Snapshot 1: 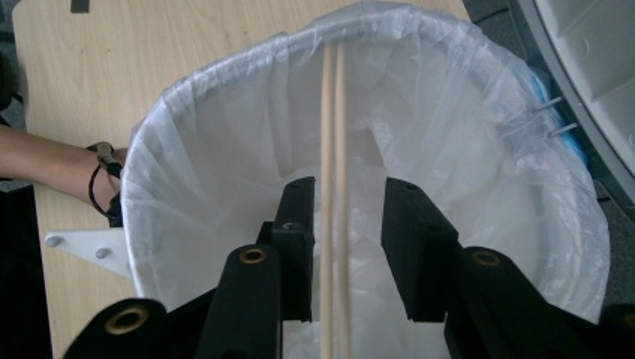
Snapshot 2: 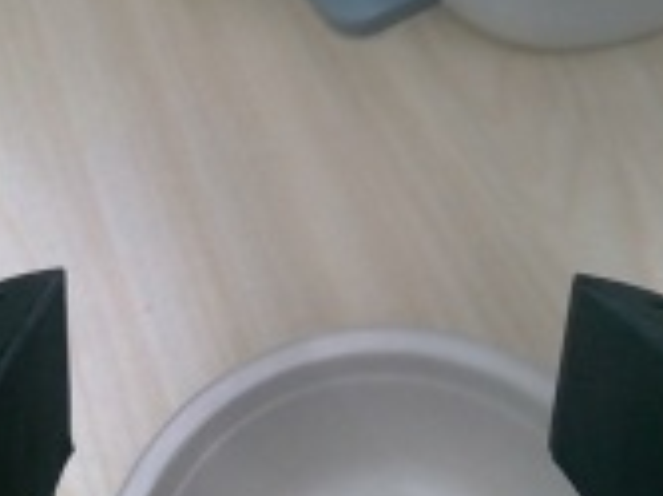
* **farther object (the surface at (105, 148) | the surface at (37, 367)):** The surface at (105, 148).
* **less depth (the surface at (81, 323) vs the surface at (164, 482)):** The surface at (164, 482).
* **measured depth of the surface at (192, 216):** 10.4 in.
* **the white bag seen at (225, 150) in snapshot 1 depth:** 8.5 in.
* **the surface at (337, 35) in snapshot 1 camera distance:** 6.6 in.
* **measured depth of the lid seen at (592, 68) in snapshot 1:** 5.3 in.
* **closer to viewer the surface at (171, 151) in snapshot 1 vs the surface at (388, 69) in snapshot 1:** The surface at (171, 151) in snapshot 1.
